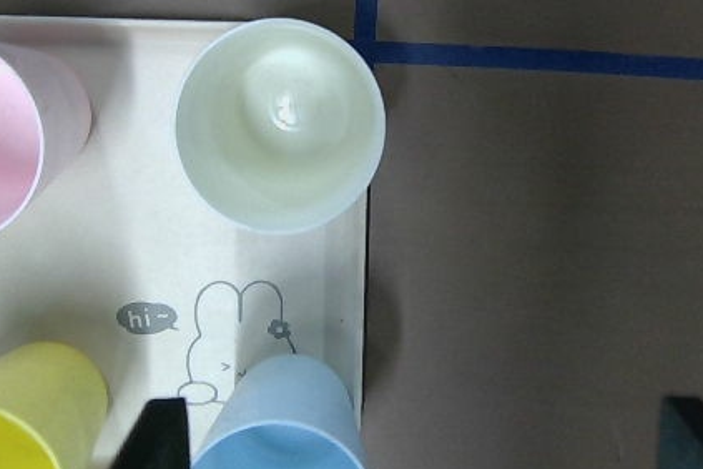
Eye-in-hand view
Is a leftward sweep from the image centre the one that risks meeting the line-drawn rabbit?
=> yes
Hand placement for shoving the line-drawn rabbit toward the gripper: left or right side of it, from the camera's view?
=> left
